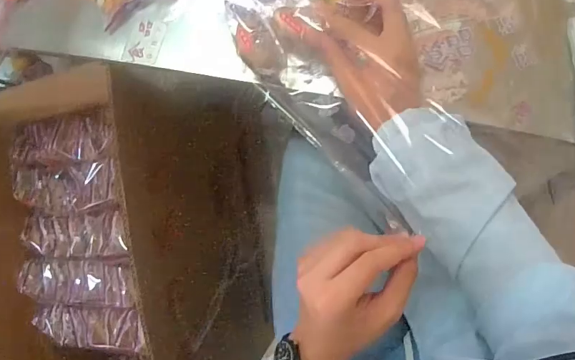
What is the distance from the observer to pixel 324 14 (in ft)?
1.293

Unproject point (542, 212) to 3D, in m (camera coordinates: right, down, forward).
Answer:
(0.653, 0.098, 1.000)

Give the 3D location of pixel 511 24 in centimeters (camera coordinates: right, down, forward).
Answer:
(24.0, -16.4, 40.7)

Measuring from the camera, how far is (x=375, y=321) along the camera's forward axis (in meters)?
0.305

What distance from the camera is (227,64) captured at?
483 millimetres

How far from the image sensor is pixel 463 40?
422mm

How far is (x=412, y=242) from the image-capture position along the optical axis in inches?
11.73

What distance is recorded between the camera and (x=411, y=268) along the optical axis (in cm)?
31.0

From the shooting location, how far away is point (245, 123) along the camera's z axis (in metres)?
1.104

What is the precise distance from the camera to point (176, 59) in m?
0.485

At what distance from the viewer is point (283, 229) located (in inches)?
22.21

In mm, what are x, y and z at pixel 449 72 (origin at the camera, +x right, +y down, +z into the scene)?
(166, -109, 422)
